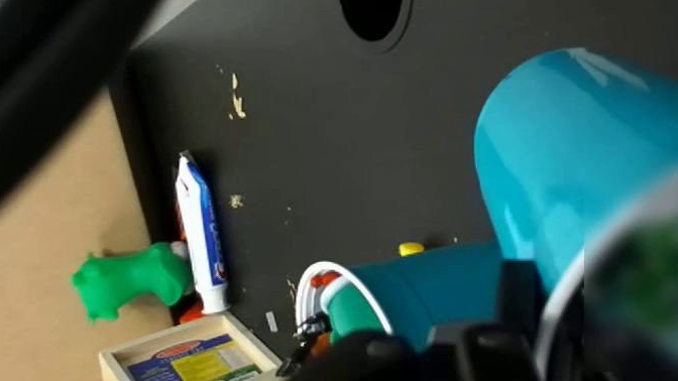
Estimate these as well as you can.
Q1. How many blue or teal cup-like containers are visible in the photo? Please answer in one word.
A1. Two

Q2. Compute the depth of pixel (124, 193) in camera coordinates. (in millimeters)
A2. About 875 mm.

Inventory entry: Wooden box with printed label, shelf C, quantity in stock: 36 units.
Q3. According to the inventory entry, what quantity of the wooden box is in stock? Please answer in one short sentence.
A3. The quantity in stock is 36 units.

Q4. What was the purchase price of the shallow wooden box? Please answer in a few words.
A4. The photo cannot show that.

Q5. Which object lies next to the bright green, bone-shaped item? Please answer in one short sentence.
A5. A blue-and-white tube lies next to the bright green item.

